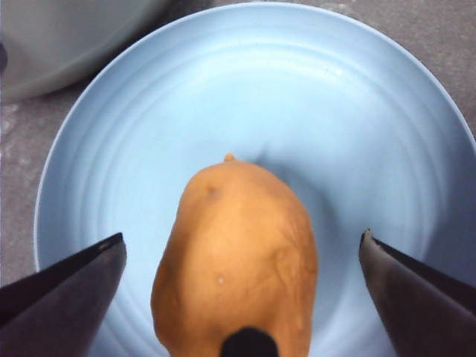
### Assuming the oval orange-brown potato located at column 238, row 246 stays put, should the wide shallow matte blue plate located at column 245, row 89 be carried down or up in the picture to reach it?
Down

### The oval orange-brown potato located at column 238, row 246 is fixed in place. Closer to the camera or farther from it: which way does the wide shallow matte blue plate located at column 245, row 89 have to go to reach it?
Closer

